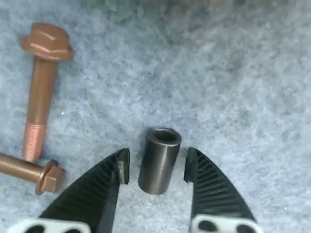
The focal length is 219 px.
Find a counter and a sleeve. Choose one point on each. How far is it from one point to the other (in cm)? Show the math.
Counter: at (243, 73), depth ≈ 10.4 cm
Sleeve: at (159, 161), depth ≈ 10.6 cm
Offset in the image plane ≈ 5.8 cm
Depth offset = 10.6 - 10.4 = 0.2 cm
Distance = √(offset in the image plane² + depth offset²) = √(5.8² + 0.2²) = 5.8 cm
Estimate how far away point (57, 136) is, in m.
0.122
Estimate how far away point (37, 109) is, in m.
0.105
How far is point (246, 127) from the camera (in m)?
0.116
